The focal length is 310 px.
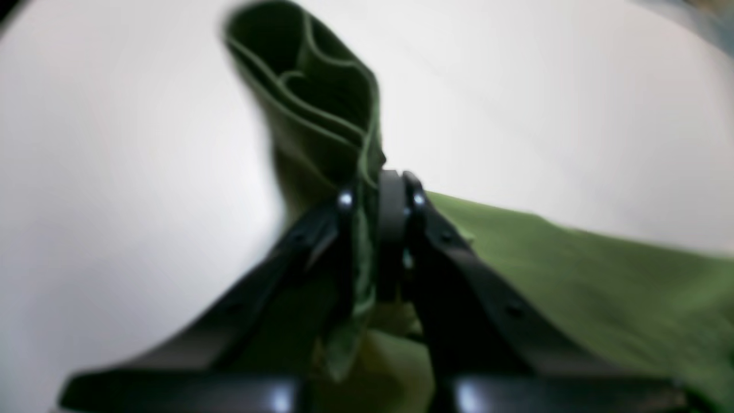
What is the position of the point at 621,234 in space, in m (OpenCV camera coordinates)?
(0.210, 0.021, 0.261)

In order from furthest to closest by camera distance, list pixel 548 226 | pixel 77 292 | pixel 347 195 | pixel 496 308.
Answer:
pixel 548 226
pixel 77 292
pixel 347 195
pixel 496 308

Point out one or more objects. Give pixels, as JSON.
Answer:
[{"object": "t-shirt", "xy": [573, 269]}]

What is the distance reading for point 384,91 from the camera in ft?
0.971

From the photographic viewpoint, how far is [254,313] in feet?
0.197

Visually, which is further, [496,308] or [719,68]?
[719,68]

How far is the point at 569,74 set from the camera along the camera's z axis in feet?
1.149

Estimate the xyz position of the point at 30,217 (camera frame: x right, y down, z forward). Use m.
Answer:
(-0.222, 0.005, 0.197)

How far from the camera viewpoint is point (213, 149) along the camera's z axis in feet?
0.790

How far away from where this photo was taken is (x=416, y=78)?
0.310m

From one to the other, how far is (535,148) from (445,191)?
0.109 m

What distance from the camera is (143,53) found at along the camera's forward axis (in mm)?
272

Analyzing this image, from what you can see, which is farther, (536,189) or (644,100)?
(644,100)

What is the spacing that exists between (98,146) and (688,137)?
1.847ft

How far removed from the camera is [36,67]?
0.249 meters

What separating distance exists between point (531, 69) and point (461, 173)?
17.8 centimetres

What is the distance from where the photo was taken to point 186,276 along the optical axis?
0.197 metres

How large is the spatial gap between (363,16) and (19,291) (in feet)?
1.196
